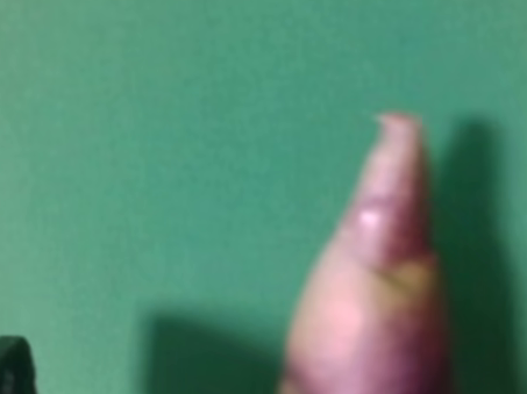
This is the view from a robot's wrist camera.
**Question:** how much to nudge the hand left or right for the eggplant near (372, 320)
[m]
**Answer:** 0.011 m to the right

